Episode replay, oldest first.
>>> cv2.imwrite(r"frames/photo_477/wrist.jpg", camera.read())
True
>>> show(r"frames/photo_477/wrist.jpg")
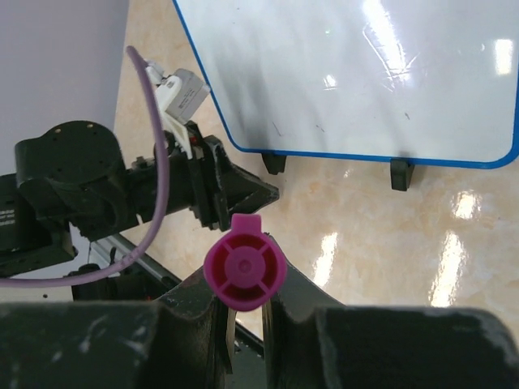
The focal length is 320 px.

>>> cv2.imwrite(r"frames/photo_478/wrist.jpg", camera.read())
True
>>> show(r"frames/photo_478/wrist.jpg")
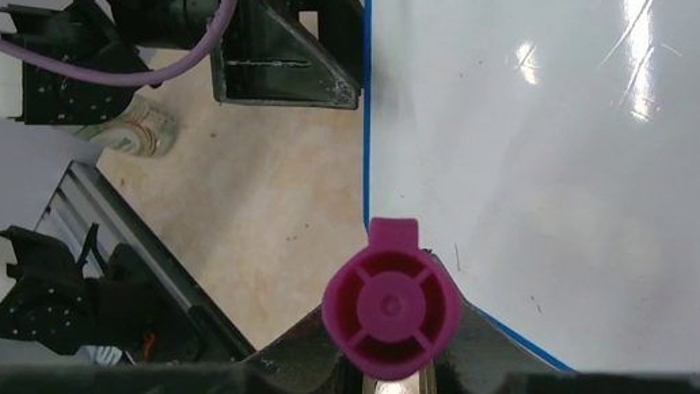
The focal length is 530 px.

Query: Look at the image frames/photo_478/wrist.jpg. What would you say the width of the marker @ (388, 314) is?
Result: A grasp on the marker @ (388, 314) requires a jaw opening of about 1.8 cm.
